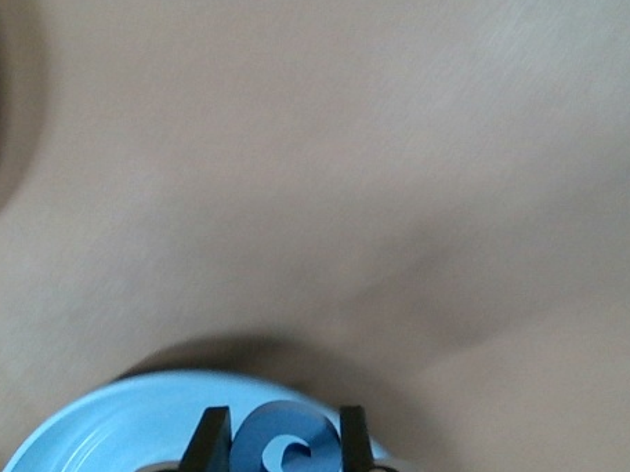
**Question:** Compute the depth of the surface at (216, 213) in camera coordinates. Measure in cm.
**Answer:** 21.9 cm

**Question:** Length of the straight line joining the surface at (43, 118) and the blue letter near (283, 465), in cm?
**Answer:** 17.1 cm

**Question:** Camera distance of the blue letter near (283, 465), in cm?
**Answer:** 15.0 cm

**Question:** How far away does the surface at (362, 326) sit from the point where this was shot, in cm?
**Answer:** 21.9 cm

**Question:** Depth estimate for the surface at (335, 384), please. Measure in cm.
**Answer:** 22.4 cm

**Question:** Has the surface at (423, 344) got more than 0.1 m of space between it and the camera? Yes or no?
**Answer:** yes

